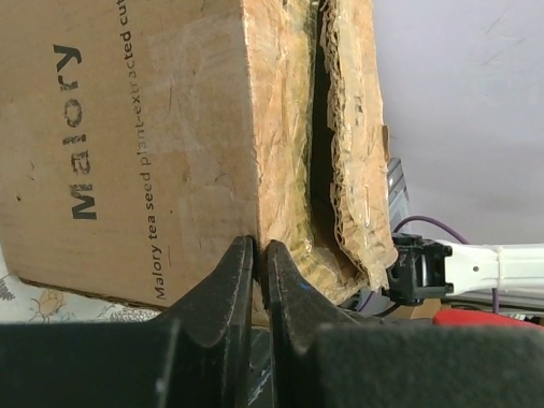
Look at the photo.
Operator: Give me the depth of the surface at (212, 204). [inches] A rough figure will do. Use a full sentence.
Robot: Along the camera's viewing axis, the surface at (212, 204) is 6 in out.
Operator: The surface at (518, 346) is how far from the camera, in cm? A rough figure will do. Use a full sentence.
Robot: The camera is separated from the surface at (518, 346) by 3 cm.
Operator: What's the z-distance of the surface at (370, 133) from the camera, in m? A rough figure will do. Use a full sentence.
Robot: The depth of the surface at (370, 133) is 0.20 m.
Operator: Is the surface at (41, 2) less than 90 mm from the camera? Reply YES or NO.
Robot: NO.
